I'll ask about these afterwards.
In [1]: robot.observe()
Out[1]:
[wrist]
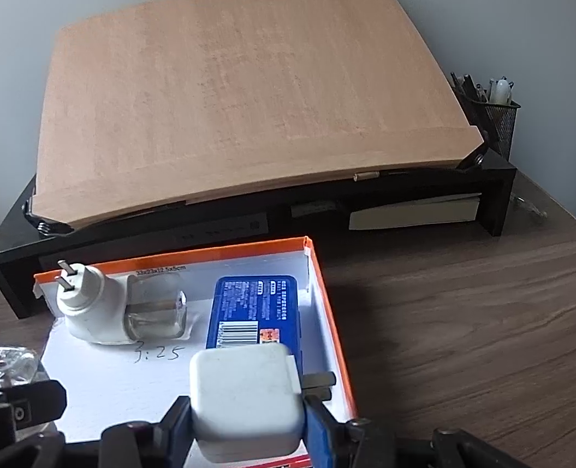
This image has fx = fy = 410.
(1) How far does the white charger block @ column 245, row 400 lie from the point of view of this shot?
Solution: 4.8 inches
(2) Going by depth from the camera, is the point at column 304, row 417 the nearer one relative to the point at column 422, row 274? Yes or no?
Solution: yes
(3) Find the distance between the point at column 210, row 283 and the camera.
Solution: 11.7 inches
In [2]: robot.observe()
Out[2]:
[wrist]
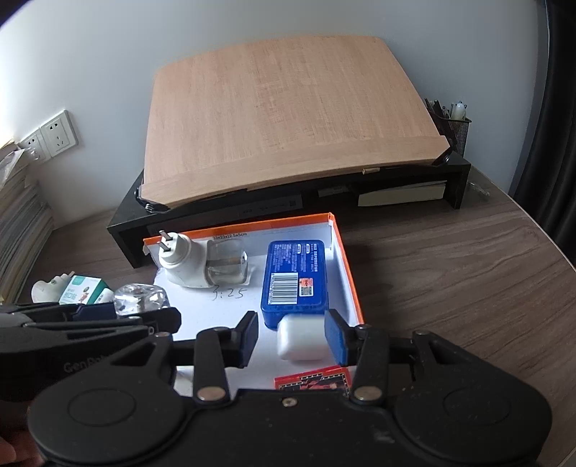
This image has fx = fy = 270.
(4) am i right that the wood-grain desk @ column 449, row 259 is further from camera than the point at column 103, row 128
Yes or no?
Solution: no
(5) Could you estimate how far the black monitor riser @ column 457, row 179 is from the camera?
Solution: 12.3 inches
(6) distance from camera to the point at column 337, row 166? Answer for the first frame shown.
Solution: 11.7 inches
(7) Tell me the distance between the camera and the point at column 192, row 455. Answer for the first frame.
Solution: 8.1 inches
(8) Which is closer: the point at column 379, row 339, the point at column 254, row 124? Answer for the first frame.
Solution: the point at column 379, row 339
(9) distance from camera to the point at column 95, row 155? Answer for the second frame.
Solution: 15.9 inches
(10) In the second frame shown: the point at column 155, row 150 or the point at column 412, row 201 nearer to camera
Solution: the point at column 155, row 150
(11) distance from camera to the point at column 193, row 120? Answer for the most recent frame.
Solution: 11.9 inches
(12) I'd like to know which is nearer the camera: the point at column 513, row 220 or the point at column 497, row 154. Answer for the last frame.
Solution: the point at column 513, row 220
